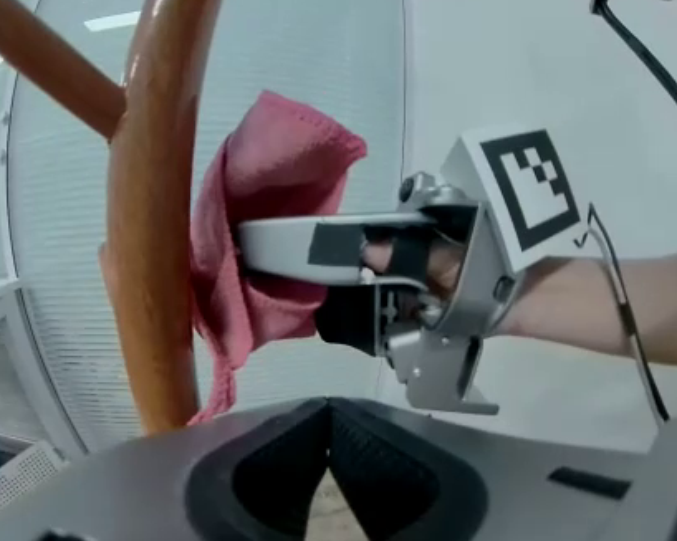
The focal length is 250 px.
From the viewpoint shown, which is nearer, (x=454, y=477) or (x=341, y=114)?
(x=454, y=477)

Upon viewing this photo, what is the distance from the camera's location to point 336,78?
1.742ft

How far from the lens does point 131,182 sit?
9.2cm

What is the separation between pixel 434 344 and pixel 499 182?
0.08 m

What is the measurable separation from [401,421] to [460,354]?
6.2 centimetres

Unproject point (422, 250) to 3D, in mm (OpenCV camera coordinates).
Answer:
(38, -9, 110)

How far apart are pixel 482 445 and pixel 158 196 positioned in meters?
0.16

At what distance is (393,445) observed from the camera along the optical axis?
64 mm

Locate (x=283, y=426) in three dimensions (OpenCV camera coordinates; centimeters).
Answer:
(-1.8, 5.2, 7.3)

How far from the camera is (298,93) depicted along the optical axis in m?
0.51

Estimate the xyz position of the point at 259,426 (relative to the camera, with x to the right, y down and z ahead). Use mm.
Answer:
(-26, 52, 72)

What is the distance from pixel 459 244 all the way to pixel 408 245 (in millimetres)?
25

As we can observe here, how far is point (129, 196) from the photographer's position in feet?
0.30

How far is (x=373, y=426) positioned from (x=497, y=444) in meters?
0.04

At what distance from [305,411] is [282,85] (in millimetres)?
642

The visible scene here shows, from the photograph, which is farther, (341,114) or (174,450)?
(341,114)

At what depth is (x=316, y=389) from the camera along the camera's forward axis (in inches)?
25.22

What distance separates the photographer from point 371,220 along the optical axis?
0.10m

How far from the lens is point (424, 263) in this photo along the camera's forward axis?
0.362 feet

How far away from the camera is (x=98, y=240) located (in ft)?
1.34
